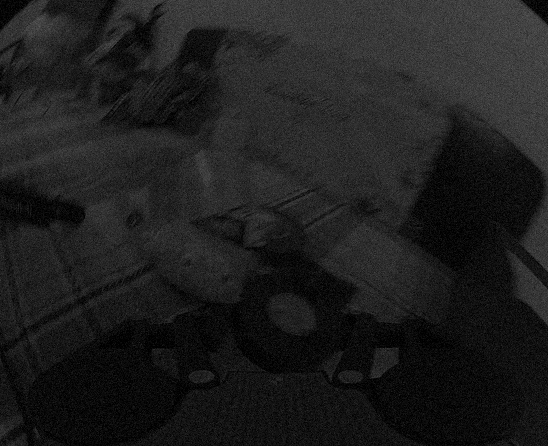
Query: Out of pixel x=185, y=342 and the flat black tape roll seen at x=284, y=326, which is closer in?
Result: Going with pixel x=185, y=342.
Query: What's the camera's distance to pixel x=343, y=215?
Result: The camera is 34.9 centimetres from pixel x=343, y=215.
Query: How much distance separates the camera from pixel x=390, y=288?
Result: It's roughly 25.1 centimetres from the lens.
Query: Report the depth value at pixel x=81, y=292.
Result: Depth: 13.0 centimetres.
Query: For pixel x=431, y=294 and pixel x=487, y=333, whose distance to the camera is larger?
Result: My answer is pixel x=431, y=294.
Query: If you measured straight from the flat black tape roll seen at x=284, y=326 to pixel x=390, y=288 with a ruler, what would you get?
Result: Approximately 15.0 centimetres.
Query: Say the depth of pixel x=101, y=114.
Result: Looks like 42.0 centimetres.
